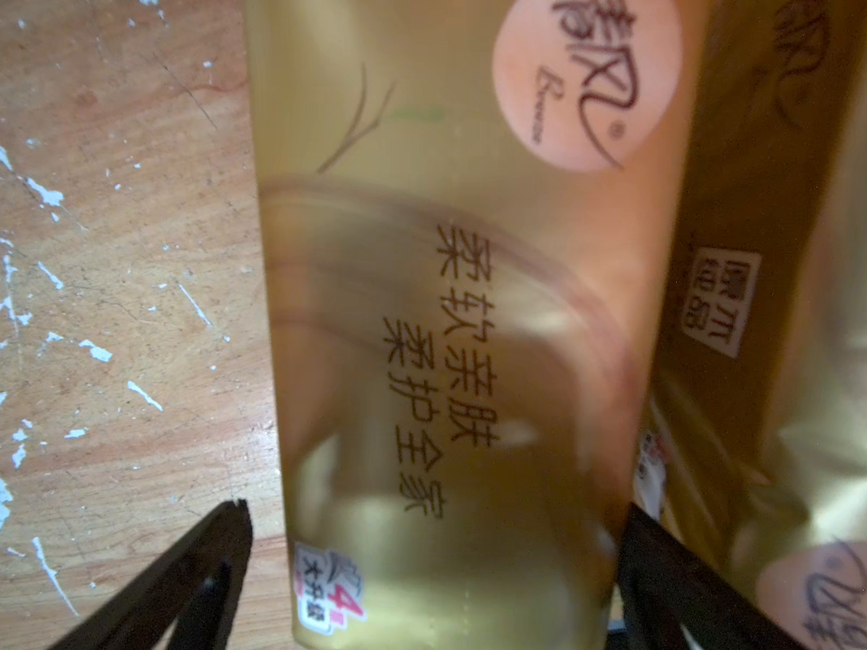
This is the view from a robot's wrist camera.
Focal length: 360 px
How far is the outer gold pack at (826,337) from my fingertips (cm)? Roughly 9 cm.
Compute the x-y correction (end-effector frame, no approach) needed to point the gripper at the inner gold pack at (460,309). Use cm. Jog 0 cm to the right and 6 cm up.
